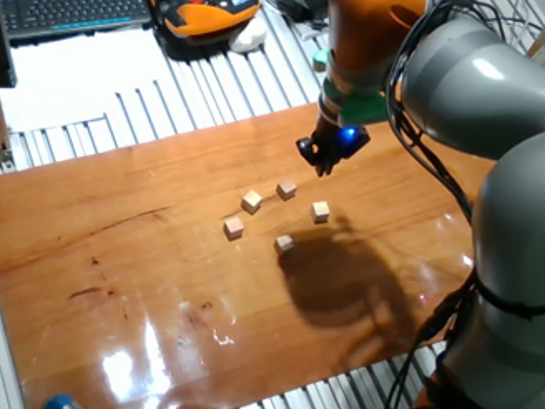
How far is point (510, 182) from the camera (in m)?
0.73
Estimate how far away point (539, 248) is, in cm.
73.1
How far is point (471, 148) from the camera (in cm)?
87.4
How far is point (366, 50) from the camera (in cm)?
102.1
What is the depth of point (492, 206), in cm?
74.7
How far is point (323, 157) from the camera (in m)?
1.30
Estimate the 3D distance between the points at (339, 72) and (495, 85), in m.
0.30
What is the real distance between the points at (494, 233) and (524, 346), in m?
0.17
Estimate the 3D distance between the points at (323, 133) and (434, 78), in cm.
37.8
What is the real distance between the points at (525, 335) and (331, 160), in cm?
55.8
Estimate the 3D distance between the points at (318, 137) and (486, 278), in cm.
48.9
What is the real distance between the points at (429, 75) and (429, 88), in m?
0.01
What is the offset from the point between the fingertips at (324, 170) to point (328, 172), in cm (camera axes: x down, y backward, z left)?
0.4, 1.2, -0.4
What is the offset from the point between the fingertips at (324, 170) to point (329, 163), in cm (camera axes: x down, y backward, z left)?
-0.8, 3.3, -0.4
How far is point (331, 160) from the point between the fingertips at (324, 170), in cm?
3.8
